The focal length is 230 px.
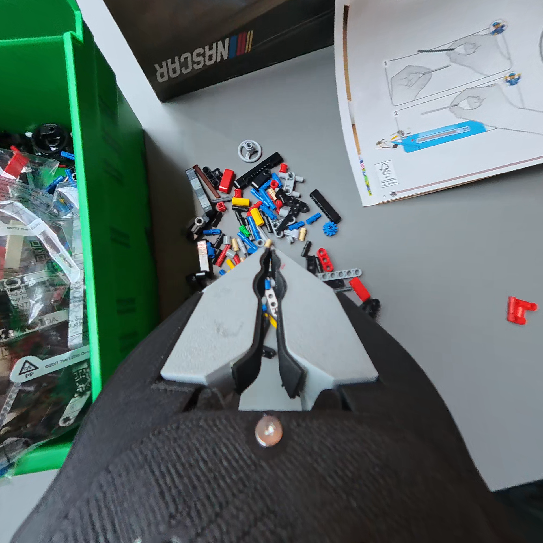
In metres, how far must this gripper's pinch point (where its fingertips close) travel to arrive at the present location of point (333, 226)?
0.094

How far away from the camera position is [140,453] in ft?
0.152

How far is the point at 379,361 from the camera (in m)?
0.068

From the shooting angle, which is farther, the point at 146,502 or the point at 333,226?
the point at 333,226

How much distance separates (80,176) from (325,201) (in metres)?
0.185

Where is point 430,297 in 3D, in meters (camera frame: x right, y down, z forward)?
(0.155, 0.025, 0.222)

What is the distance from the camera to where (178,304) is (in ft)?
0.705

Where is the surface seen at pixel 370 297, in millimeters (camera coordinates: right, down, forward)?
(94, 25, 216)

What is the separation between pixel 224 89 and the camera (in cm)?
23.6

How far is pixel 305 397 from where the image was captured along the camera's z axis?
7.4 cm

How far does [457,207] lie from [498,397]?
0.186 metres

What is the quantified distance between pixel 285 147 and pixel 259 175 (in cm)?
4.3

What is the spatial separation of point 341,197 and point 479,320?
0.180 metres

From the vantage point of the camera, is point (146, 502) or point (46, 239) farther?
point (46, 239)

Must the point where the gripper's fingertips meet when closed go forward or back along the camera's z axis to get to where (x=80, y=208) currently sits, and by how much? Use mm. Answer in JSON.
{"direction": "back", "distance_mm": 33}

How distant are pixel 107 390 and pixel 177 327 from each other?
0.025 metres

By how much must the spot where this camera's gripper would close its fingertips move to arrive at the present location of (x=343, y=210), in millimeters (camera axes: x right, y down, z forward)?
(73, -46, 76)

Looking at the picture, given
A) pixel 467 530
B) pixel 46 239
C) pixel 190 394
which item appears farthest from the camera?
pixel 46 239

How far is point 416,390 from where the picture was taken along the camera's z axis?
61mm

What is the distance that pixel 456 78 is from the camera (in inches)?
8.66

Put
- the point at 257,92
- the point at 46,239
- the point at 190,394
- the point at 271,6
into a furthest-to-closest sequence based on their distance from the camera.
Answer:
the point at 257,92
the point at 271,6
the point at 46,239
the point at 190,394

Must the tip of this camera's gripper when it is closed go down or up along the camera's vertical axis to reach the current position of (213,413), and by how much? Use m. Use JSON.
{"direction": "down", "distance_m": 0.048}

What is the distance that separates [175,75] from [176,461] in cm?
28.7

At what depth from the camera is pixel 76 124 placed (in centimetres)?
12.2

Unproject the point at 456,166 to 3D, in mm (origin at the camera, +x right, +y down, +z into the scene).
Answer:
(174, -99, 214)

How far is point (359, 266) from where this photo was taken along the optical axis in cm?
22.3

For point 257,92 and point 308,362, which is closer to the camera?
point 308,362
